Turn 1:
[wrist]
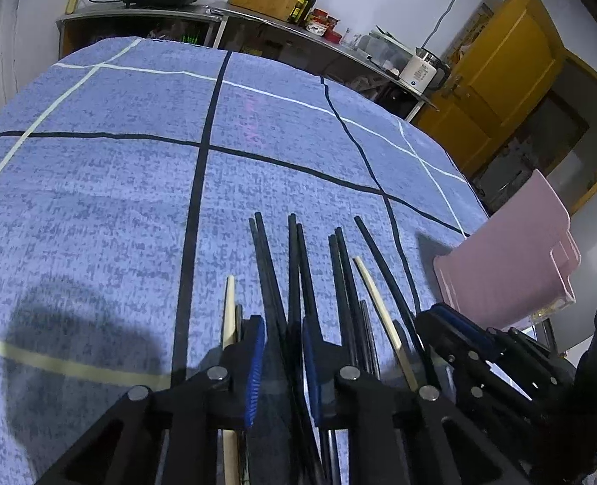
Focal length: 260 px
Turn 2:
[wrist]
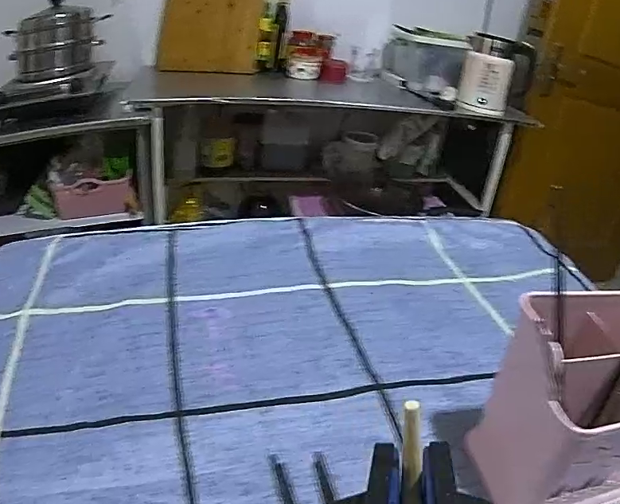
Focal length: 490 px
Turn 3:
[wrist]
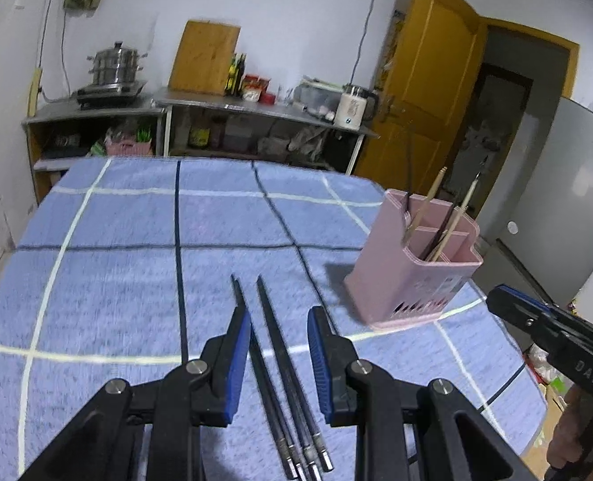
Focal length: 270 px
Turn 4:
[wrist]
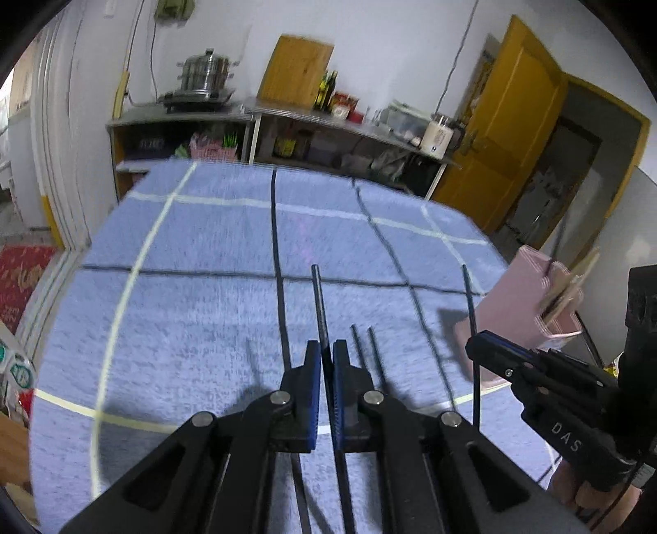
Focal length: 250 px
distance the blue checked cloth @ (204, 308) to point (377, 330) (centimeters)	17.5
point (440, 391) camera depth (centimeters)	22.5
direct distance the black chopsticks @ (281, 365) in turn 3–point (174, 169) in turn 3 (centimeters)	43.3
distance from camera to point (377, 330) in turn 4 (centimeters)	26.0
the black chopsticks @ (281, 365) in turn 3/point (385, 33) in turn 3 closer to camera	black chopsticks @ (281, 365) in turn 3
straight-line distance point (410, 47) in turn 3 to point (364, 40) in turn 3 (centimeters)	37.9
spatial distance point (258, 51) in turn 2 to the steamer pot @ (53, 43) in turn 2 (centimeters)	65.8
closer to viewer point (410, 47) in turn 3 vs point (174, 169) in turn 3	point (174, 169) in turn 3
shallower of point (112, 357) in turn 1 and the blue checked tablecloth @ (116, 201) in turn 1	point (112, 357) in turn 1
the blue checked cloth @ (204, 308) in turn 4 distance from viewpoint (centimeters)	21.9
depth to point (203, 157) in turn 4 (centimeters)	95.3
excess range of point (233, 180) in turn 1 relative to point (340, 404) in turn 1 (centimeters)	10.6
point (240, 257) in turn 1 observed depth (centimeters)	14.2
